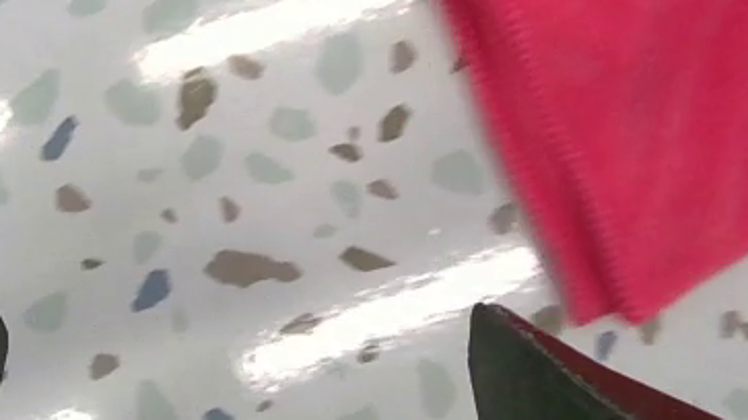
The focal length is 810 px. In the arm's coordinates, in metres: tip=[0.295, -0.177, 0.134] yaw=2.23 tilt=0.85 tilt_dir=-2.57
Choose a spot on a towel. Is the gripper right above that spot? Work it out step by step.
Towel: pixel (683, 5)
Spot straight below the gripper: (210, 261)
Offset right in the picture ≈ 0.156 m
Offset up in the picture ≈ 0.087 m
Picture right, in the arm's axes = (cos(yaw), sin(yaw)) = (cos(2.23), sin(2.23)) = (-0.612, 0.790)
Picture up, in the arm's axes = (-sin(yaw), cos(yaw)) = (-0.790, -0.612)
Move = offset right × picture right + offset up × picture up = 0.156 × (-0.612, 0.790) + 0.087 × (-0.790, -0.612) = (-0.164, 0.070) m
New position = tip + move = (0.295, -0.177) + (-0.164, 0.070) = (0.131, -0.107) m
Length of the move = √((-0.164)² + 0.070²) = 0.178 m
Lined up (within 0.02 m)? 0.178 ≥ 0.02, so no
